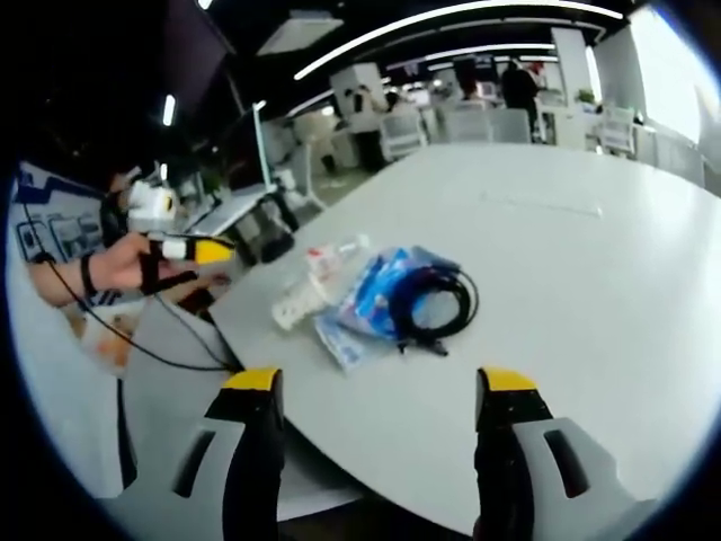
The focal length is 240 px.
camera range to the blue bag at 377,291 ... 31.5 cm.
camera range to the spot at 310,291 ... 32.3 cm.
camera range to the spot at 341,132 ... 372.3 cm.
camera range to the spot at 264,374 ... 9.3 cm.
